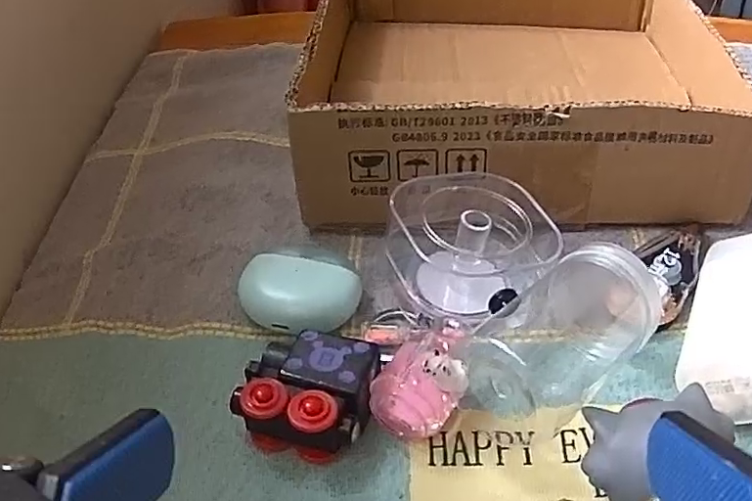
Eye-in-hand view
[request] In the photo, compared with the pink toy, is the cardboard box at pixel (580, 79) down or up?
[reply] Up.
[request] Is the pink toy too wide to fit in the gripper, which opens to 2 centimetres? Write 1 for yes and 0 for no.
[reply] 1
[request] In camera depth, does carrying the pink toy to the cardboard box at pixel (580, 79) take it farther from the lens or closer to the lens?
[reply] Farther.
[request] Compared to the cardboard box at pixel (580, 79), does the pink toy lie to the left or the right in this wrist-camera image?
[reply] Left.
